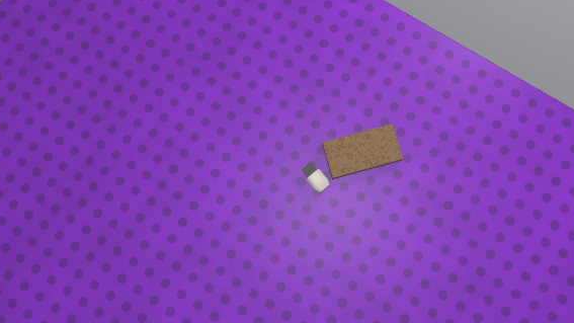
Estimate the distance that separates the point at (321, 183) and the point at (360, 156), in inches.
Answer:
2.2
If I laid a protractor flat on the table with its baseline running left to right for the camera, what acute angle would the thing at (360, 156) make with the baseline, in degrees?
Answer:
15
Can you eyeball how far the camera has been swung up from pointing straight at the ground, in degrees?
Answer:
10
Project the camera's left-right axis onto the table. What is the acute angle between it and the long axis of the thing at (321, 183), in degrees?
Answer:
51
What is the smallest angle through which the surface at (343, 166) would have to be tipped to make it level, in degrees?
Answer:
0
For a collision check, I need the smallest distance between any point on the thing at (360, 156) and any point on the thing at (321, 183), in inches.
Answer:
0.2
